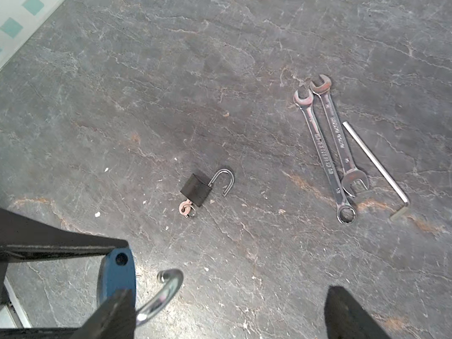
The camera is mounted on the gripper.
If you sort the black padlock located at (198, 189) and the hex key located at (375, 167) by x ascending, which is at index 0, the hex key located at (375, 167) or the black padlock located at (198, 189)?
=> the black padlock
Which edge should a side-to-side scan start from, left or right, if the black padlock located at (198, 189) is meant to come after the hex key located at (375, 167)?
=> right
